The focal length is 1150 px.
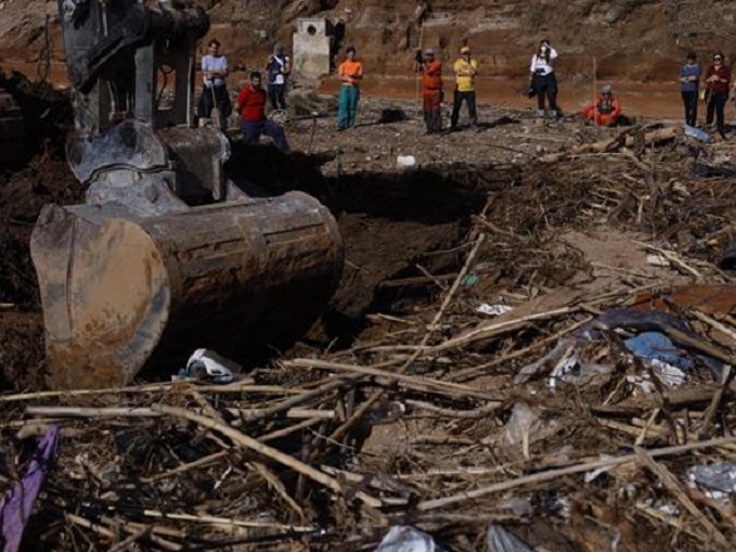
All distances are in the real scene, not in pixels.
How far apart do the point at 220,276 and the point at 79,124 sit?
1.85 m

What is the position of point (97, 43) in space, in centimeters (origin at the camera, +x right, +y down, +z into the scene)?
(-158, -136, 667)

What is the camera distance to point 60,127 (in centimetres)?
1085

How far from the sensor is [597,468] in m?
4.37

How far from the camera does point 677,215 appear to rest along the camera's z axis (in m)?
9.32

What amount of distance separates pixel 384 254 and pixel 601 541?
4435 millimetres

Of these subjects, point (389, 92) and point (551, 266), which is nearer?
point (551, 266)

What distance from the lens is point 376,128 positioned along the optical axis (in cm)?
1726

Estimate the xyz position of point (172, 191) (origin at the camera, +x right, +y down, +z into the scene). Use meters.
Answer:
(-1.05, -0.46, 6.15)

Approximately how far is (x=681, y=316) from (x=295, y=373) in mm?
2164

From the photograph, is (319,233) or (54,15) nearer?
(319,233)

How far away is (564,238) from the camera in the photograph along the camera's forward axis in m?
8.87

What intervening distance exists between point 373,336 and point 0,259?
256 centimetres

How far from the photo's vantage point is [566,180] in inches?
415

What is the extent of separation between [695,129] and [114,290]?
10.6 metres

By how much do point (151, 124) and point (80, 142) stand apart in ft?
1.40

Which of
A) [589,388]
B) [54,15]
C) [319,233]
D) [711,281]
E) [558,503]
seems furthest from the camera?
[54,15]

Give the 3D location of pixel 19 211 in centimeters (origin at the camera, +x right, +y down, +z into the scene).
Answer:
(-264, -49, 863)

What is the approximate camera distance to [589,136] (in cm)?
1596

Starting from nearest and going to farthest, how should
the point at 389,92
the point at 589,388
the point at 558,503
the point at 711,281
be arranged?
the point at 558,503, the point at 589,388, the point at 711,281, the point at 389,92

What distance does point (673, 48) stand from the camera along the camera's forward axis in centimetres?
2374

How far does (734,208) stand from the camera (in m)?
9.51

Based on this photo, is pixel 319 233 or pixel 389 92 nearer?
pixel 319 233
